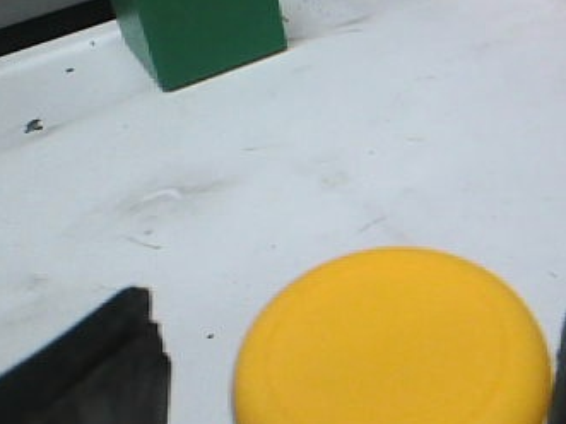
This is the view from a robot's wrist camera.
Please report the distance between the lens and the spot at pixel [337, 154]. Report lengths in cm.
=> 25.5 centimeters
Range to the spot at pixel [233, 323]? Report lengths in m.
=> 0.209 meters
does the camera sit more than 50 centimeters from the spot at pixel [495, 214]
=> no
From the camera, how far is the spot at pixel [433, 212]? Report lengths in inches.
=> 9.0 inches
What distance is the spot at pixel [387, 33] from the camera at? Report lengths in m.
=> 0.308 meters
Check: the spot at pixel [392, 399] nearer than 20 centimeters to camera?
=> yes
